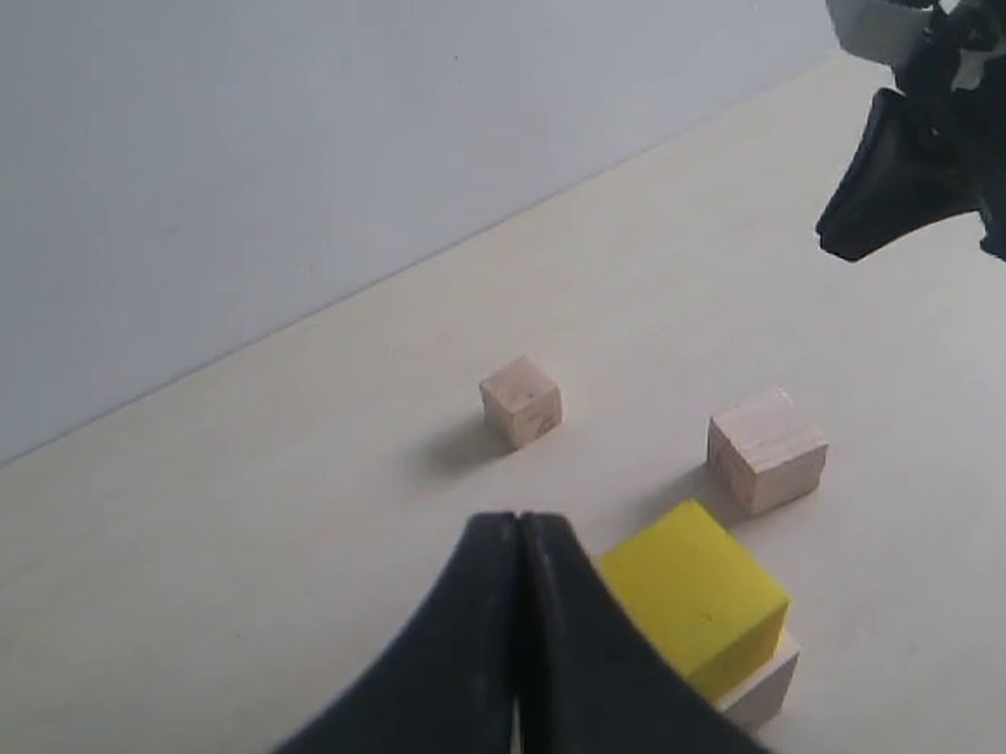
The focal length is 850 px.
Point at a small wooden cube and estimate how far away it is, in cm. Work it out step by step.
Position in the image: (522, 401)
Opposite edges: (500, 371), (542, 433)
Span in pixels = √((542 - 500)² + (433 - 371)²) = 75 px
Actual span ≈ 5.1 cm
Depth = focal length · actual span / span in pixels = 850 · 5.1 / 75 = 57.8 cm
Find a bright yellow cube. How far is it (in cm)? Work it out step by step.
Position in the image: (691, 588)
Opposite edges: (640, 533), (762, 664)
Span in pixels = √((762 - 640)² + (664 - 533)²) = 179 px
Actual span ≈ 7.9 cm
Depth = focal length · actual span / span in pixels = 850 · 7.9 / 179 = 37.5 cm
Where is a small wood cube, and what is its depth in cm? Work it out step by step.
Position in the image: (765, 448)
Opposite edges: (744, 400), (788, 500)
Span in pixels = √((788 - 744)² + (500 - 400)²) = 109 px
Actual span ≈ 6.7 cm
Depth = focal length · actual span / span in pixels = 850 · 6.7 / 109 = 52.2 cm
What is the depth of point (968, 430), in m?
0.555
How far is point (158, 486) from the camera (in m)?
0.596
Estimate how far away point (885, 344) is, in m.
0.610
